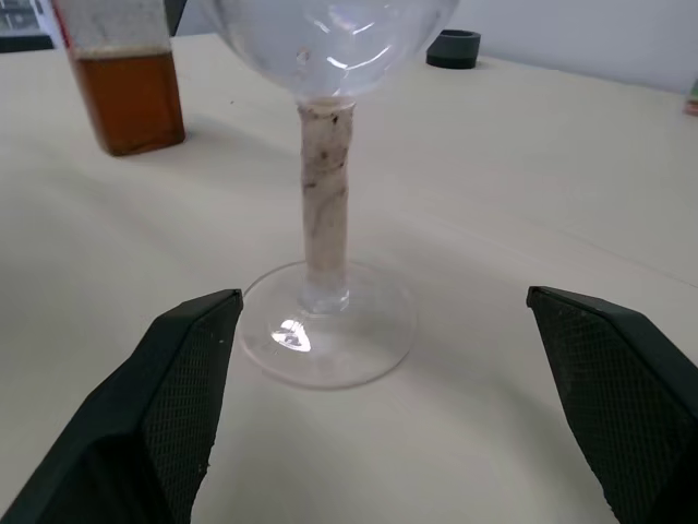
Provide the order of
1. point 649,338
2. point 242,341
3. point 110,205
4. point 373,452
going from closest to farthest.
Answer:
point 649,338, point 373,452, point 242,341, point 110,205

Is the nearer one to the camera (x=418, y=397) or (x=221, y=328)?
(x=221, y=328)

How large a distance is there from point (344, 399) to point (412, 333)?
4.0 cm

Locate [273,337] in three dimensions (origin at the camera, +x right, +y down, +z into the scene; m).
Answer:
(-0.026, 0.028, 0.159)

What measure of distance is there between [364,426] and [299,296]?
2.52 inches

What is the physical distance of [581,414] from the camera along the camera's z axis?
0.080 m

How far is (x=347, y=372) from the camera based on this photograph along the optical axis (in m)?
0.148

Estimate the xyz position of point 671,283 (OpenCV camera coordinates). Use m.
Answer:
(0.152, 0.009, 0.195)

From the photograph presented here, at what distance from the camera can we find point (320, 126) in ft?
0.362

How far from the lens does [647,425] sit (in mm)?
63

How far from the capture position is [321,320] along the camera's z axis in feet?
0.550

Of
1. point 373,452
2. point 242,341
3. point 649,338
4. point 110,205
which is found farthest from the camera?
point 110,205

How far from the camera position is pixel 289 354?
0.154m

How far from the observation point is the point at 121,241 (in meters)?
0.209

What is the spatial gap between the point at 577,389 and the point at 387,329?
0.289 feet

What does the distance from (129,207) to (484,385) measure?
204 mm

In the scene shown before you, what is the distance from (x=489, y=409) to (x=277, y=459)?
0.066m

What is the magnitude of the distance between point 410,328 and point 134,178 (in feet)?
0.675

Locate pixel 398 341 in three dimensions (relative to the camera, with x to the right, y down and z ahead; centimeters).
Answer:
(2.1, 2.9, 16.1)

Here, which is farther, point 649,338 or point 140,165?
point 140,165

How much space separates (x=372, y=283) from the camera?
18.6cm

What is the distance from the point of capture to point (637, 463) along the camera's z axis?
65 mm

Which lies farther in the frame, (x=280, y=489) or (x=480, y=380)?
(x=480, y=380)
